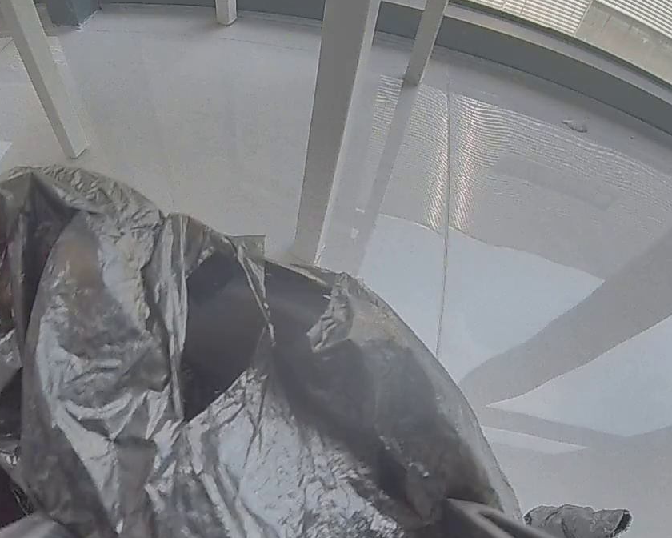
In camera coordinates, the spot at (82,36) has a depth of 589 millimeters.
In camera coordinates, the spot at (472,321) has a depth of 414 millimeters.
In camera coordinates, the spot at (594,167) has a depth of 585 millimeters.
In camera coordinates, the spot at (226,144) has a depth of 489 millimeters.
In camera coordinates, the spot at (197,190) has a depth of 446 millimeters.
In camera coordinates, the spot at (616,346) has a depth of 426 millimeters.
